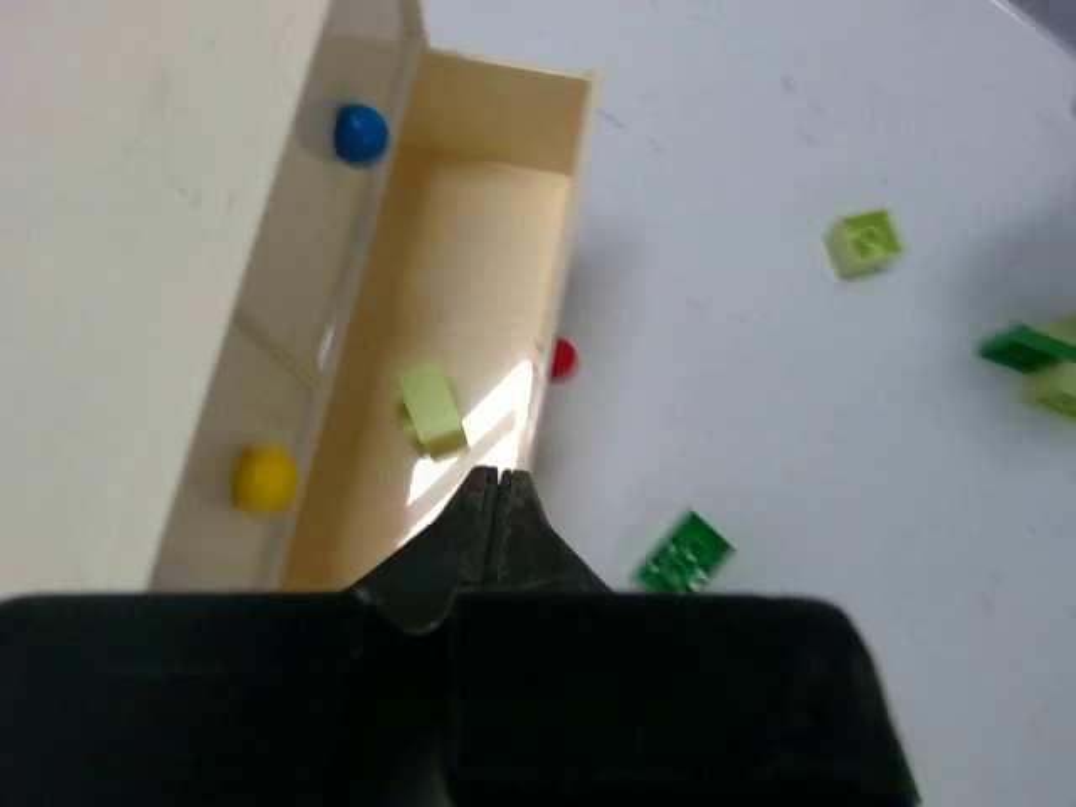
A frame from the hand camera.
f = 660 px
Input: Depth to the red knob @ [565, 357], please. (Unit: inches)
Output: I'd say 10.8 inches.
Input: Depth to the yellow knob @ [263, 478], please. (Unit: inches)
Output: I'd say 6.9 inches.
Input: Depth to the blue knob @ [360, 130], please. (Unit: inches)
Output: I'd say 7.8 inches.
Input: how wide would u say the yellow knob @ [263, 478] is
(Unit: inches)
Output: Approximately 0.7 inches.
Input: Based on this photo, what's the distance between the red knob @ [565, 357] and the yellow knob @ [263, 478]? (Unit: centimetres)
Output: Roughly 13.6 centimetres in a straight line.
